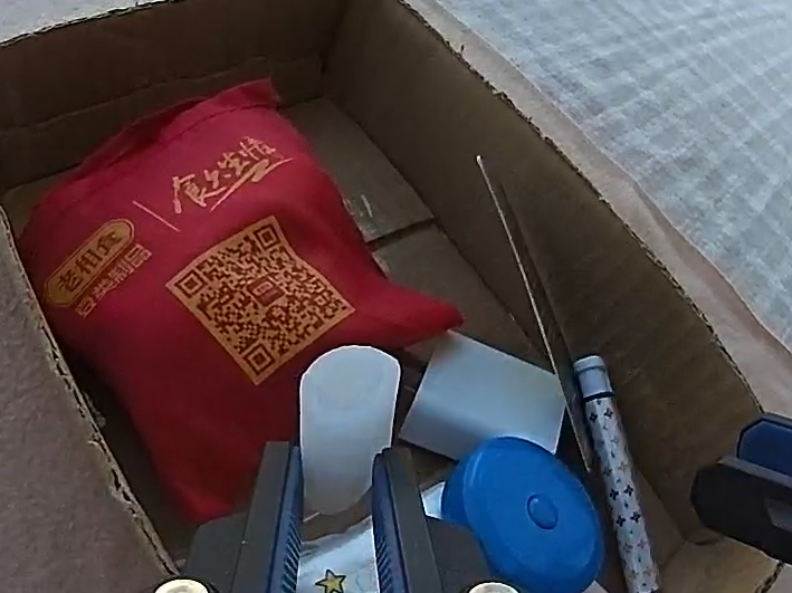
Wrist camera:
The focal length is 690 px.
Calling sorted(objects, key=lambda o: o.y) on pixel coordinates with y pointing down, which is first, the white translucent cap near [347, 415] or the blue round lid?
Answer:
the white translucent cap
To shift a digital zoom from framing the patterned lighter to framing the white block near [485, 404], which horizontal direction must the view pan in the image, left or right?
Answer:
left
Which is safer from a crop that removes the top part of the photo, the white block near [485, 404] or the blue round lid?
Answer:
the blue round lid
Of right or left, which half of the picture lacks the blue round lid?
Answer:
left
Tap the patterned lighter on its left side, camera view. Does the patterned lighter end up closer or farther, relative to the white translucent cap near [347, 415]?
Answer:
farther
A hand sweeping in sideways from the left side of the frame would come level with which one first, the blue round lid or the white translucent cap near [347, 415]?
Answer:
the white translucent cap
